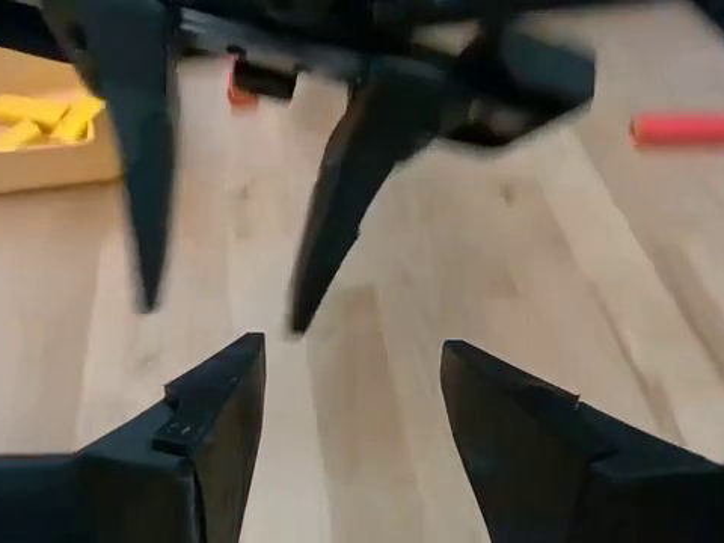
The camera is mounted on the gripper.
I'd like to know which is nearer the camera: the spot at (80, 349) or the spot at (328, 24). the spot at (328, 24)
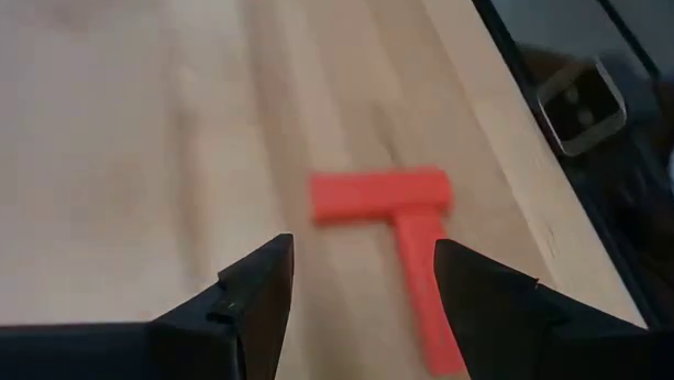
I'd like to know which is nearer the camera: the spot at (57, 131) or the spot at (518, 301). the spot at (518, 301)
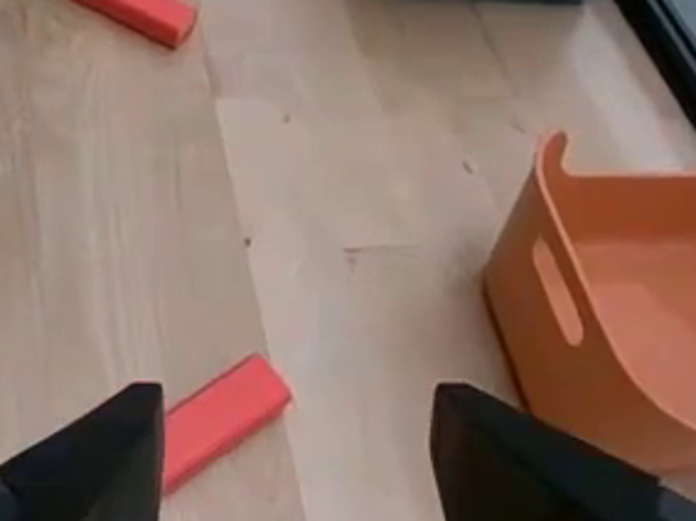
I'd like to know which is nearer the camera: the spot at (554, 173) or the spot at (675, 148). the spot at (554, 173)
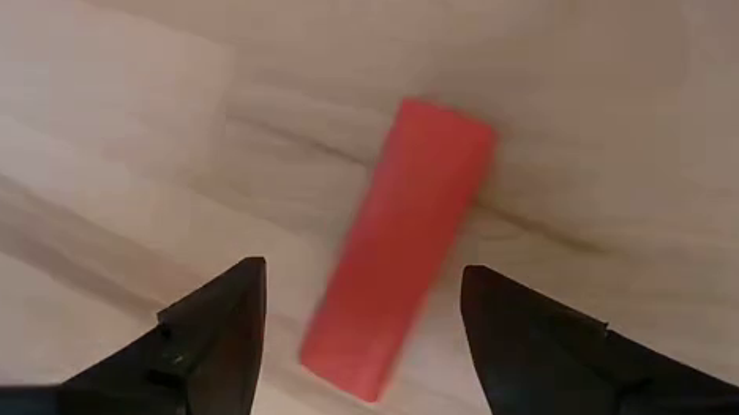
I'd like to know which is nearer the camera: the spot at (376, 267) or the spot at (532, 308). the spot at (532, 308)
